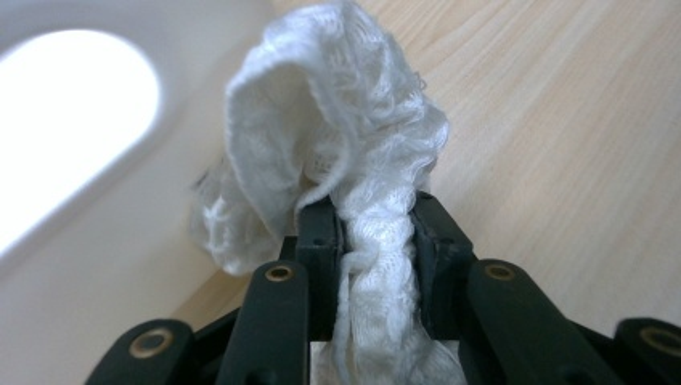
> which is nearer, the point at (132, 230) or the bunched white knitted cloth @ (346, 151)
the bunched white knitted cloth @ (346, 151)
